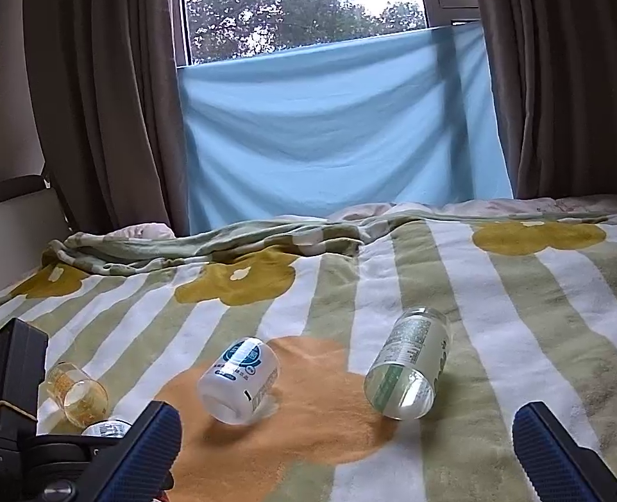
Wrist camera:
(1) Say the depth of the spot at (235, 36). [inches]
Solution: 49 inches.
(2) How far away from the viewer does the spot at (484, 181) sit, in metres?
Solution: 1.20 metres.
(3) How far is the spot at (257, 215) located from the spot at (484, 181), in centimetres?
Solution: 78 centimetres.
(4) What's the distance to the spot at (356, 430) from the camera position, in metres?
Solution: 0.31 metres.
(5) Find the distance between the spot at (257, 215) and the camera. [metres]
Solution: 1.36 metres.
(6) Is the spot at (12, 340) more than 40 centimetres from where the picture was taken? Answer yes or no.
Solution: No.
